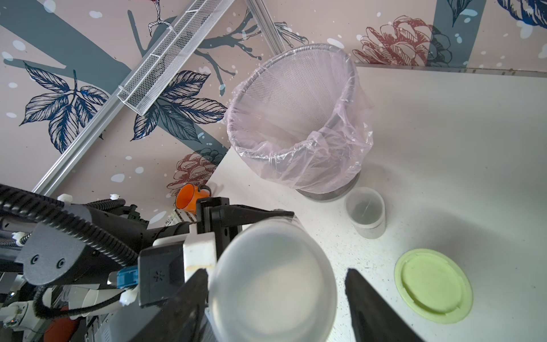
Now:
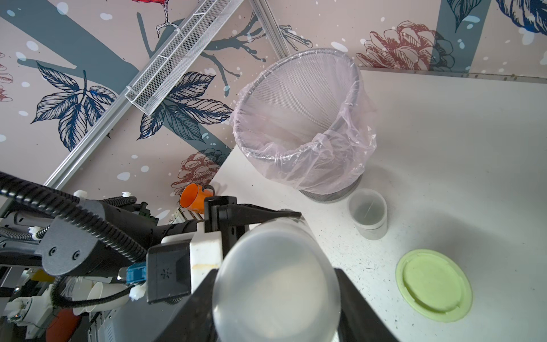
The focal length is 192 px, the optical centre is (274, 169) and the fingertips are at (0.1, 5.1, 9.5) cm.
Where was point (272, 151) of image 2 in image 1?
[266, 150]
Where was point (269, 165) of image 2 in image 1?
[263, 164]
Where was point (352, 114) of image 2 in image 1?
[348, 111]
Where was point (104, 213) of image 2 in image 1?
[91, 217]
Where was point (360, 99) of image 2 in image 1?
[356, 95]
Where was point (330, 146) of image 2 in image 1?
[325, 144]
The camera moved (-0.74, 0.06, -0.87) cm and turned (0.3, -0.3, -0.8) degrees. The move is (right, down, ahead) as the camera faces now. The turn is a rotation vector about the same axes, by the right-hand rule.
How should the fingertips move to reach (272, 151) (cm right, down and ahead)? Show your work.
Match in image 1: (266, 150)
Lens distortion: small
Without the rotation = (266, 150) rotated by (-0.3, 0.3, 0.8) degrees = (267, 151)
Parallax in x = 267 - 272 = -5 px, too small to triangulate
Estimated depth ≈ 30.5 cm
Right of the camera ≈ -0.3 cm
Down from the camera ≈ -2.6 cm
Offset = (right, down, depth) - fingertips = (-0.3, -2.6, 30.5) - (0.1, 5.1, 9.5) = (-0.4, -7.7, 21.0) cm
Between the fingers? no
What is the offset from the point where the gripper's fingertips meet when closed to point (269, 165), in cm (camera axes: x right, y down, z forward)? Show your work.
Match in image 1: (263, 164)
Lens distortion: small
Without the rotation = (263, 164) rotated by (-0.3, 0.3, 0.8) degrees = (264, 165)
Parallax in x = 264 - 269 = -5 px, too small to triangulate
Estimated depth ≈ 31.1 cm
Right of the camera = (x - centre x) · depth / focal length = (269 - 274) · 31.1 / 192 = -0.8 cm
Down from the camera = (y - centre y) · depth / focal length = (165 - 169) · 31.1 / 192 = -0.6 cm
Offset = (right, down, depth) - fingertips = (-0.8, -0.6, 31.1) - (0.1, 5.1, 9.5) = (-0.9, -5.7, 21.6) cm
Between the fingers? no
